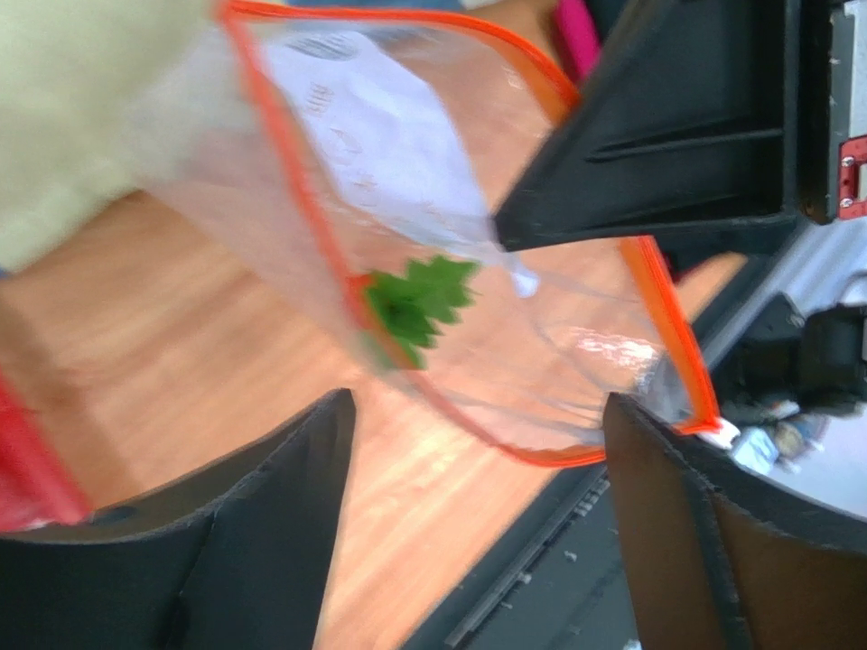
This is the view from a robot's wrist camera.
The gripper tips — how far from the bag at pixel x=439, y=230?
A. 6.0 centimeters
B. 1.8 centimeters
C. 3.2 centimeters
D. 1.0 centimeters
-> A
